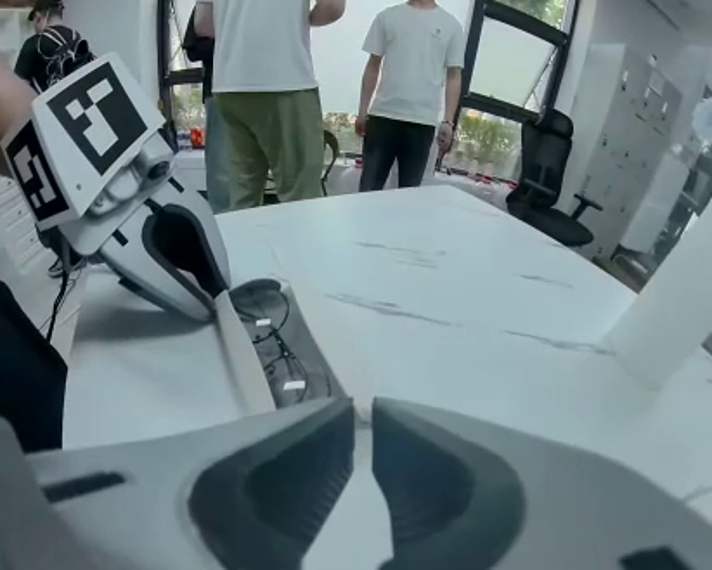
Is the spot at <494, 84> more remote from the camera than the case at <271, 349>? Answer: Yes
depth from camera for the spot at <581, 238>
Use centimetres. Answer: 134.2 centimetres
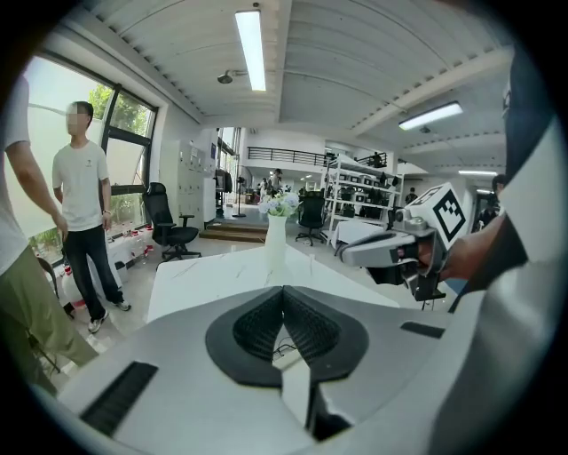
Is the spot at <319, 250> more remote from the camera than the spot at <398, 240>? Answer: Yes
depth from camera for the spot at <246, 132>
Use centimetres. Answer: 426.1 centimetres
